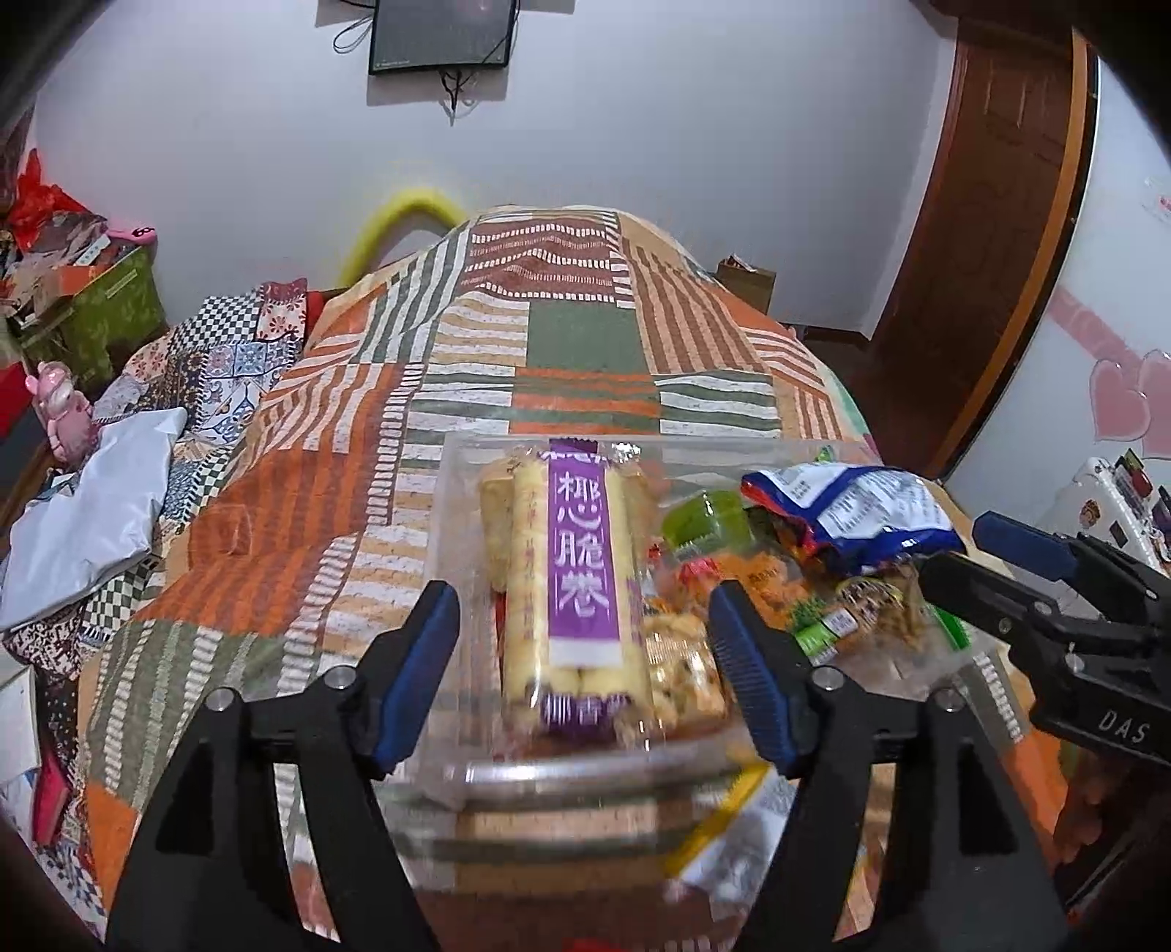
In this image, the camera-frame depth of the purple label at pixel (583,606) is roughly 13.5 cm.
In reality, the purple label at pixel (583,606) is 2.1 cm wide.
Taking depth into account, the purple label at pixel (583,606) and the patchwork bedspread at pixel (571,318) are 35.0 cm apart.
